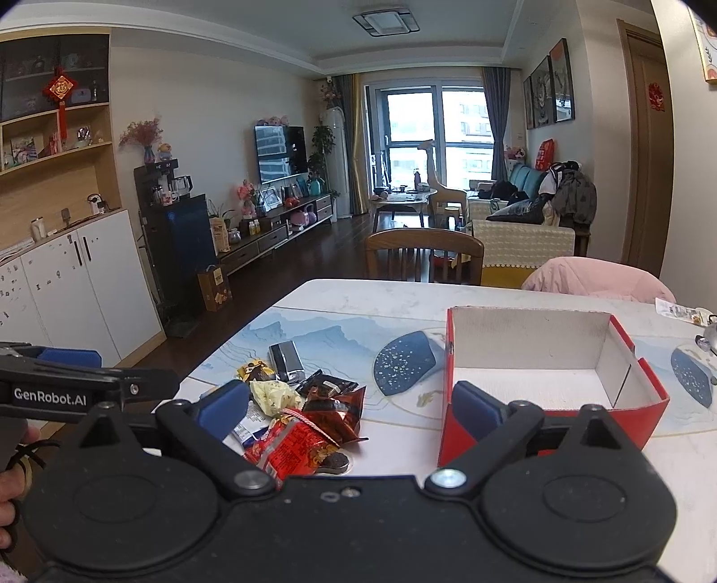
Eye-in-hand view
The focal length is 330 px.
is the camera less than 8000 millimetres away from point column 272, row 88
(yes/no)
yes

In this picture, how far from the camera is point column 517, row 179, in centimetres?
347.4

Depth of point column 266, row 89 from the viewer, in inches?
131.5

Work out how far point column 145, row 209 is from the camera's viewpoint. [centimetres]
210.2

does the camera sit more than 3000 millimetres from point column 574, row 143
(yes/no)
no

